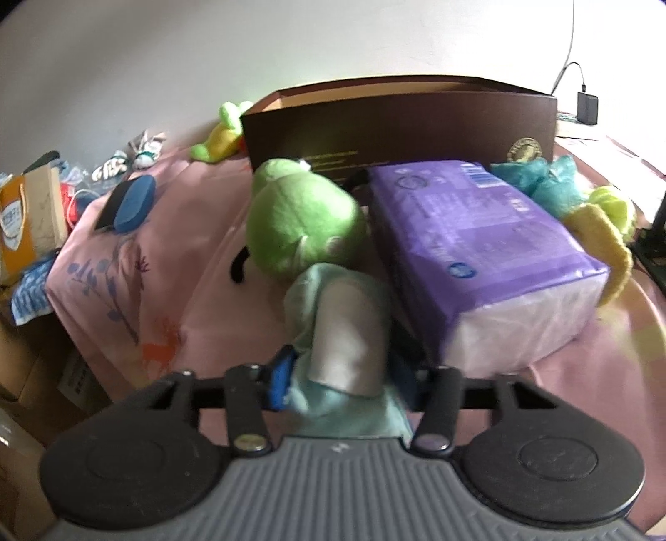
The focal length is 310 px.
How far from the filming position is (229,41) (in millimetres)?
517

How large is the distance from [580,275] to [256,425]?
143mm

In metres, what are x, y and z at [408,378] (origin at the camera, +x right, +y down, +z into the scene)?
(0.024, 0.037, 0.106)

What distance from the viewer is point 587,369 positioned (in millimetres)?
130

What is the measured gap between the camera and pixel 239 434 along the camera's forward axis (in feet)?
0.201

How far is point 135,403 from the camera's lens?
6.7 centimetres

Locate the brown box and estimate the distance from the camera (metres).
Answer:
[400,125], 0.236 metres

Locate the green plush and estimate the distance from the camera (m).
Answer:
(300, 225), 0.169 m

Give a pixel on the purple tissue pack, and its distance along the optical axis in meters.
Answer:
[479,250], 0.135 meters

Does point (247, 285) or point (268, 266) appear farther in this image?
point (247, 285)

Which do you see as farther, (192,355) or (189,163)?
(189,163)

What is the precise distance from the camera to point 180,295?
0.942 feet

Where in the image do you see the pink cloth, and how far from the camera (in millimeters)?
(167, 291), 288 millimeters

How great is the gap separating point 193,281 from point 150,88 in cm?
63.9

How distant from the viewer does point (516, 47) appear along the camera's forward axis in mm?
516

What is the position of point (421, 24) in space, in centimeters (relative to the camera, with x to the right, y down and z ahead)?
(17.5, -56.6, 50.8)

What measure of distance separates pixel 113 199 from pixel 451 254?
24.07 inches

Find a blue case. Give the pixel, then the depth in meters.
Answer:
(133, 204), 0.405 meters

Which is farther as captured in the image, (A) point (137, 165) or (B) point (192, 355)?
(A) point (137, 165)

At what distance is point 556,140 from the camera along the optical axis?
43.3cm

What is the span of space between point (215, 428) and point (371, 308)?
100 mm

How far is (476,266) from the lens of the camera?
12.3 cm
